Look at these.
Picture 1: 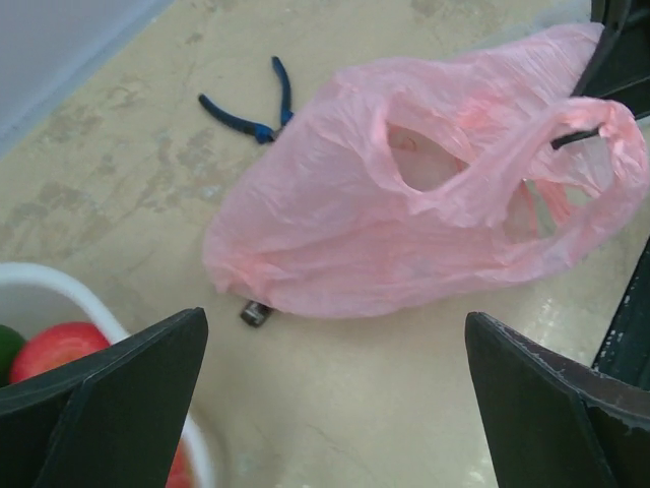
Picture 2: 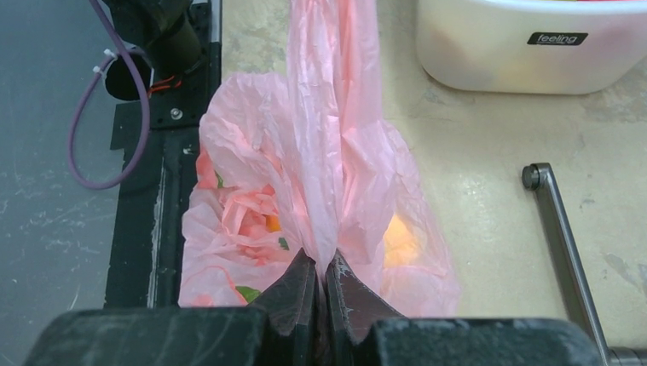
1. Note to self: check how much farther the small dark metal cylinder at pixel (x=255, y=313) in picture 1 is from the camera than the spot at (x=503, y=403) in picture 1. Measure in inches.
The gap is 13.3 inches.
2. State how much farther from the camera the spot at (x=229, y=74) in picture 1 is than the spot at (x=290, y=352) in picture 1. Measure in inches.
5.1 inches farther.
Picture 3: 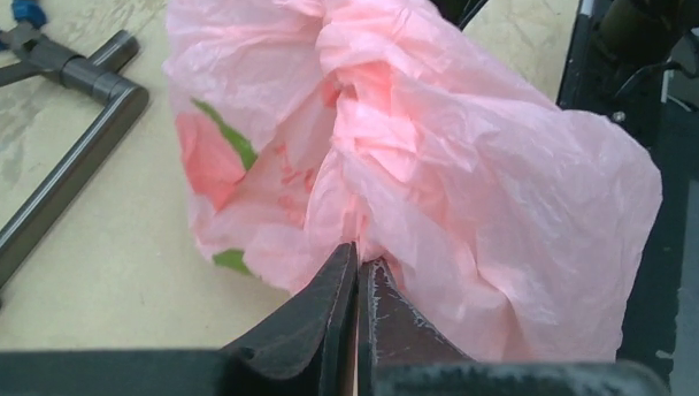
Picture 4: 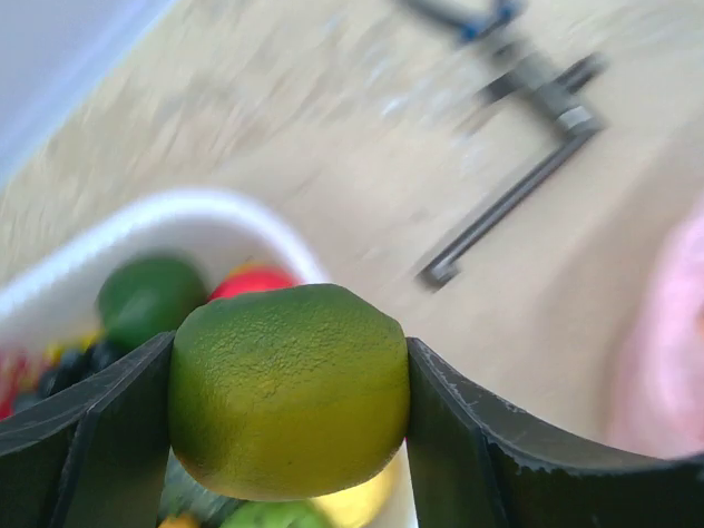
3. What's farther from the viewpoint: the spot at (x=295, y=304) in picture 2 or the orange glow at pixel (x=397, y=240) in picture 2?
That would be the orange glow at pixel (x=397, y=240) in picture 2.
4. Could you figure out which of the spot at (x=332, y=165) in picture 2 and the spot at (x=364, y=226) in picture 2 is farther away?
The spot at (x=364, y=226) in picture 2, by depth.
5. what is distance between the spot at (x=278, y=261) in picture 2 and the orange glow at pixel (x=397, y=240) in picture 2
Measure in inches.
My estimate is 4.0 inches.
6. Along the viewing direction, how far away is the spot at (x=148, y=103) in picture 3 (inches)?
I'd say 15.8 inches.
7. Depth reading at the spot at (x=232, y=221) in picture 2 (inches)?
It's about 10.3 inches away.
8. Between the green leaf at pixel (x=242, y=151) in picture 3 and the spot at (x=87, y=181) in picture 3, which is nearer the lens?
Closer: the green leaf at pixel (x=242, y=151) in picture 3
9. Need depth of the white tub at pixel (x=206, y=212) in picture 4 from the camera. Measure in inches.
I'd say 11.6 inches.
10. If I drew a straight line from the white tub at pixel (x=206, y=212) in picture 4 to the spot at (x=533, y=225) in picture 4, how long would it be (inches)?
About 11.0 inches apart.
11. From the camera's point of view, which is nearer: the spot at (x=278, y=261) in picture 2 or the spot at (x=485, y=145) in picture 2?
Should be the spot at (x=278, y=261) in picture 2.
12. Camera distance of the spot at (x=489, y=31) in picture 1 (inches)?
Depth: 23.5 inches.
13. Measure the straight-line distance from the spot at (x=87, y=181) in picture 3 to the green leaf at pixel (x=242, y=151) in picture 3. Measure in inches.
Around 8.6 inches.
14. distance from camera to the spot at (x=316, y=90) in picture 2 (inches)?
Approximately 4.7 inches.
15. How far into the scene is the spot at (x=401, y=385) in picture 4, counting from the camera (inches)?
The depth is 4.8 inches.
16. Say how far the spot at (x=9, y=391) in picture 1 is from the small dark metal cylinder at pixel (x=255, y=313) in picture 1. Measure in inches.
Around 14.5 inches.
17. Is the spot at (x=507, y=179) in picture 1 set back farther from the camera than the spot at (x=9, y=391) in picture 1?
Yes.
